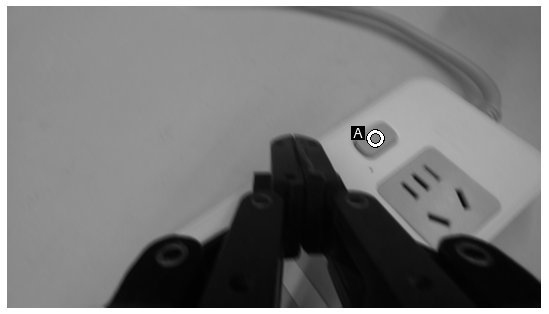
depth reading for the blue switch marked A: 4.5 inches
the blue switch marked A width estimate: 0.4 inches
